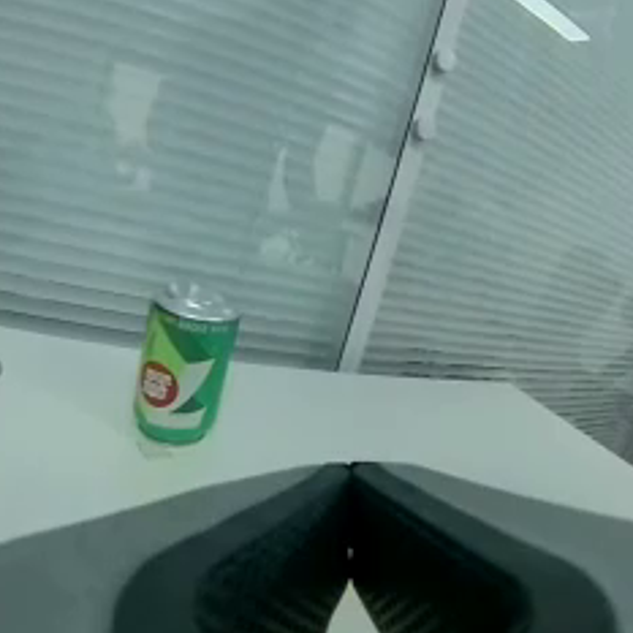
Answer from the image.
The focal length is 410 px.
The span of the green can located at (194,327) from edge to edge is 5.8cm.
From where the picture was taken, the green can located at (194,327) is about 25.7cm away.
